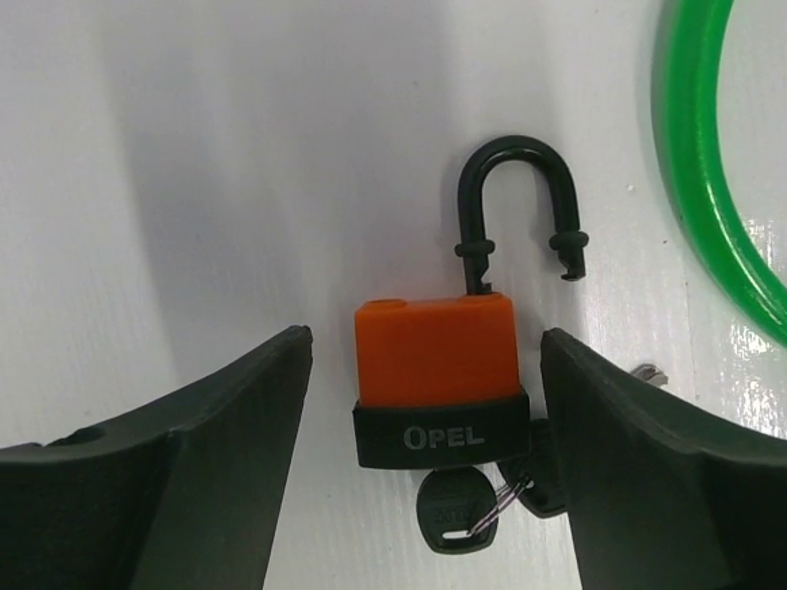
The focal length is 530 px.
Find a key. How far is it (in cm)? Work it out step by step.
Position in the image: (455, 495)
Edge pixels: (418, 514), (492, 508)
Span in pixels = √((492 − 418)² + (514 − 508)²) = 74 px
Real span ≈ 2.0 cm
Distance from the camera = focal length × real span / span in pixels = 530 × 2.0 / 74 = 14.3 cm
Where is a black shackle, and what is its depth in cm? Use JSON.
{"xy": [507, 149], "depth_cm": 14.0}
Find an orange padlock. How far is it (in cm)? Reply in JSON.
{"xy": [443, 401], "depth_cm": 13.3}
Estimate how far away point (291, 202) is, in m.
0.148
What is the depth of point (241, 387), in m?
0.098
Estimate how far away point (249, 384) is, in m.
0.100
